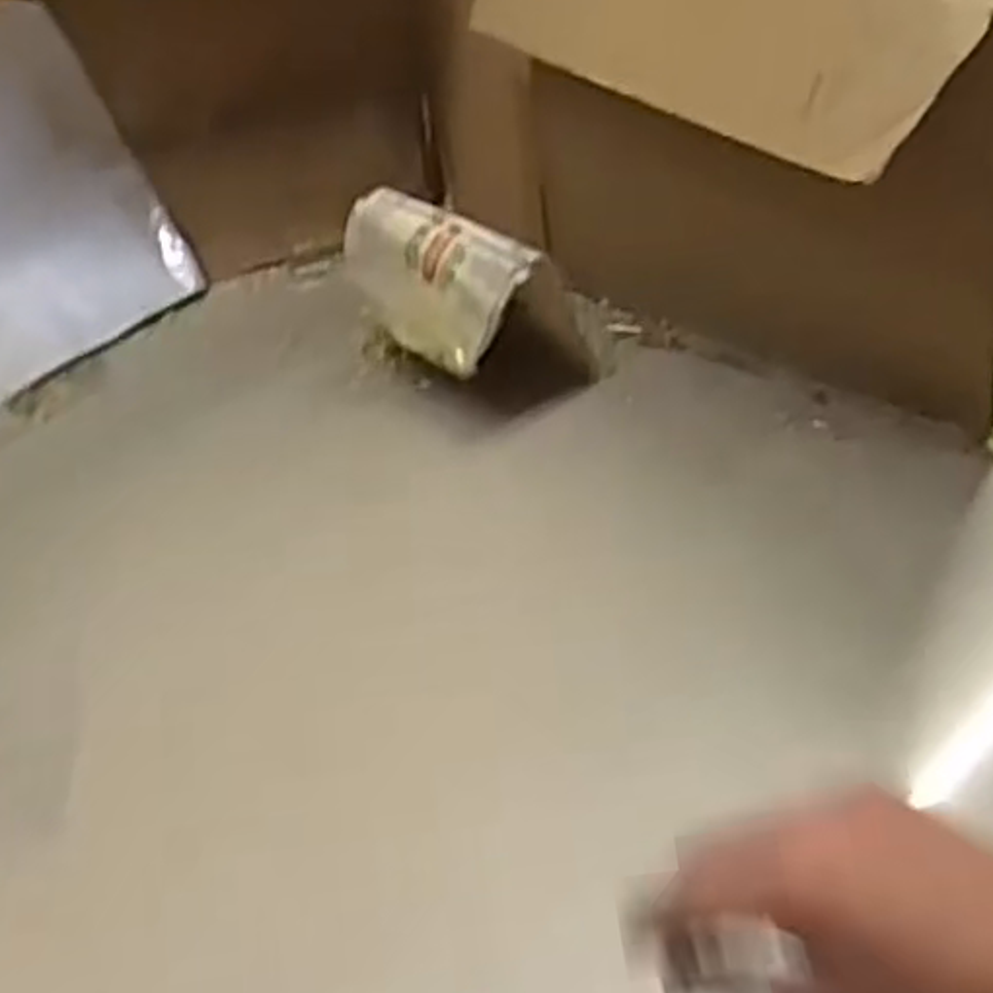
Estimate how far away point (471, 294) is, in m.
0.747
